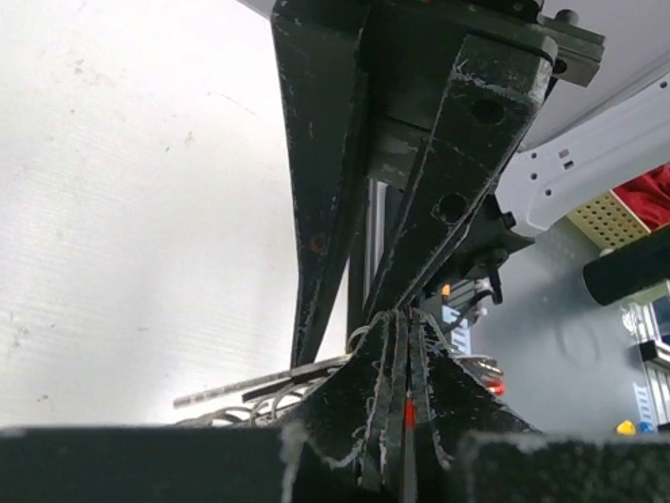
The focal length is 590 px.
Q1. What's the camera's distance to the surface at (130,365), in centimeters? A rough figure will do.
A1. 41

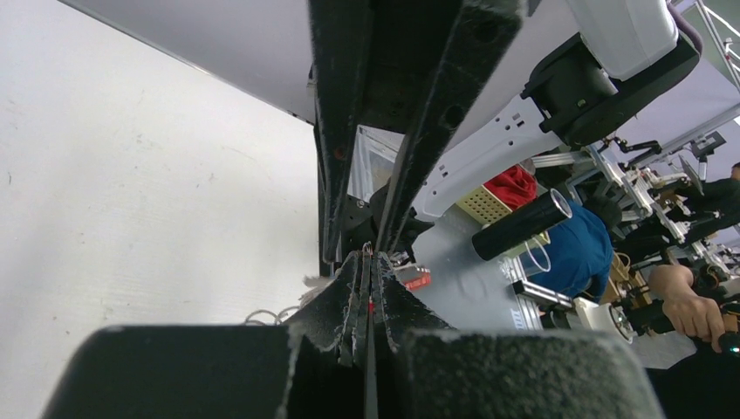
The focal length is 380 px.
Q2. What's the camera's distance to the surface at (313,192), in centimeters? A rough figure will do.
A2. 63

